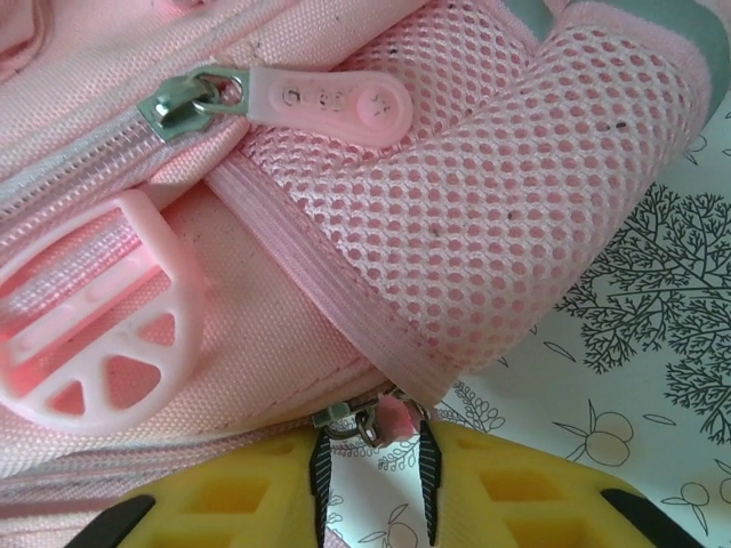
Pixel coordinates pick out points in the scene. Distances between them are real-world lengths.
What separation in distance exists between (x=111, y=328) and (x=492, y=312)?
57mm

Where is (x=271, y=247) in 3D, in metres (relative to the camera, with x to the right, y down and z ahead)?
(-0.015, -0.004, 0.071)

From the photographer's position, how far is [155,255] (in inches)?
2.48

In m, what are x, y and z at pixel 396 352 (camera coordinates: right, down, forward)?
(0.004, 0.012, 0.070)

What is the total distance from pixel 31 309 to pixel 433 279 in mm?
58

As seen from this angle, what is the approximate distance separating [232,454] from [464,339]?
0.044 m

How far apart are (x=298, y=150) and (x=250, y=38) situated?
0.060 feet

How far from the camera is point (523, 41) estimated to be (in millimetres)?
78

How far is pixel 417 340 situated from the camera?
7.1 cm

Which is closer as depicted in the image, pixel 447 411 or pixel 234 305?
pixel 234 305

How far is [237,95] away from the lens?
0.223ft

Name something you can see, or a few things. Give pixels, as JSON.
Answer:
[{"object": "mesh pocket", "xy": [491, 194]}]

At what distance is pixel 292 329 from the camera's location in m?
0.071

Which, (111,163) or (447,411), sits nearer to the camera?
(111,163)

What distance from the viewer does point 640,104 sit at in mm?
72

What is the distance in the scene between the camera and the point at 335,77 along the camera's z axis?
0.069m

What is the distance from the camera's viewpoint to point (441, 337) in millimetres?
71
